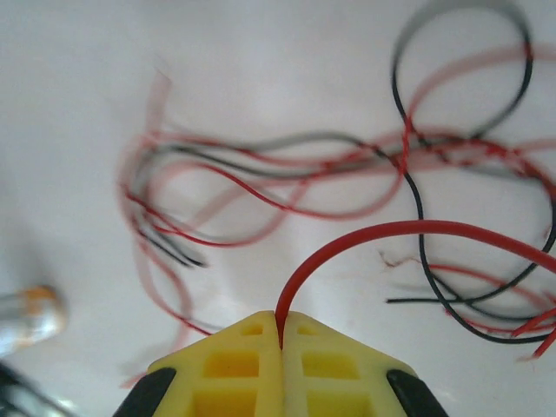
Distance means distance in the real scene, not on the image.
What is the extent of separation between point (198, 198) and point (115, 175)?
91mm

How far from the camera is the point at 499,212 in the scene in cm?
21.3

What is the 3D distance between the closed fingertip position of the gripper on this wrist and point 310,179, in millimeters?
170

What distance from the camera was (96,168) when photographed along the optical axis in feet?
1.059

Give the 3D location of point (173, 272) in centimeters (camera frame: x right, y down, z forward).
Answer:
(-9.0, 5.6, 29.8)

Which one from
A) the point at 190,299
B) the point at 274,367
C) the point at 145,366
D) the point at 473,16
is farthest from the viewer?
the point at 145,366

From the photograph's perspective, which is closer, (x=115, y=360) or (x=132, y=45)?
(x=132, y=45)

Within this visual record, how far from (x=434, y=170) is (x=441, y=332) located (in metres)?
0.108

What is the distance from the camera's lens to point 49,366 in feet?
1.178

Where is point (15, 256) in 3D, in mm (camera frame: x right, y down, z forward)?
(-284, 52, 368)

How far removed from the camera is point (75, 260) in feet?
1.109

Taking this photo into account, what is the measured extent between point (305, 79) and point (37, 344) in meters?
0.385

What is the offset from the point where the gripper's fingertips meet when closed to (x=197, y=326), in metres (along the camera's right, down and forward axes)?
(-0.069, 0.068, 0.199)

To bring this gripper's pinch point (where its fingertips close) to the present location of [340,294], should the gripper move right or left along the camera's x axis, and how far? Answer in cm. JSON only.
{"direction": "right", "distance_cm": 4.6}

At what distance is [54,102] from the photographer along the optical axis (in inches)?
13.29

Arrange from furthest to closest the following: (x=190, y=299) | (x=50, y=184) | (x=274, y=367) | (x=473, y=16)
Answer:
(x=50, y=184) > (x=190, y=299) > (x=473, y=16) > (x=274, y=367)

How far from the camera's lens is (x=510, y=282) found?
0.696ft

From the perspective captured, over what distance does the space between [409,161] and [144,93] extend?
0.229 meters

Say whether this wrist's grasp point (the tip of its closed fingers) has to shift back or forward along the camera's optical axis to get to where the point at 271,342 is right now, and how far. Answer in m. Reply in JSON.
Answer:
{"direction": "back", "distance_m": 0.020}

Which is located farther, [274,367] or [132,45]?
[132,45]

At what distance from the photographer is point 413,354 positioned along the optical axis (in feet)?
0.768

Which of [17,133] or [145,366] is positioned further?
[17,133]

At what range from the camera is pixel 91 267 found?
331mm

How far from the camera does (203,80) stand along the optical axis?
0.916 ft

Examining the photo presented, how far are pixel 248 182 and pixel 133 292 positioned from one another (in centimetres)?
15.4

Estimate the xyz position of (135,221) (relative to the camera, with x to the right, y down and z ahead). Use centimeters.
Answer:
(-12.8, 1.1, 30.9)

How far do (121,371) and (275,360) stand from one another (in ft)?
1.063
